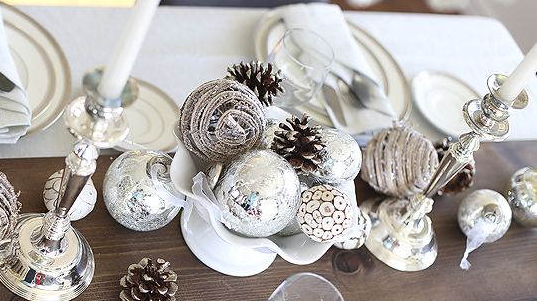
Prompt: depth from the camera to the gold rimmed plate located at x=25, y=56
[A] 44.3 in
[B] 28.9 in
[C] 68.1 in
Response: A

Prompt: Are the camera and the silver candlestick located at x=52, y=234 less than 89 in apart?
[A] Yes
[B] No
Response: A

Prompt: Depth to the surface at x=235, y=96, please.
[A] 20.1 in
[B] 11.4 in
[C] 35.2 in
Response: C

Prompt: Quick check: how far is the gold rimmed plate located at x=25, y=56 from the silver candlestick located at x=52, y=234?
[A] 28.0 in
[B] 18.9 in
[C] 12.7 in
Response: C

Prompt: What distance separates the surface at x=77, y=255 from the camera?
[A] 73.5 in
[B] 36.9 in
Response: B

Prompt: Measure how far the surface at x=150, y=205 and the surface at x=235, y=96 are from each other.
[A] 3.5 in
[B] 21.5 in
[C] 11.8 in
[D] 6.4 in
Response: D

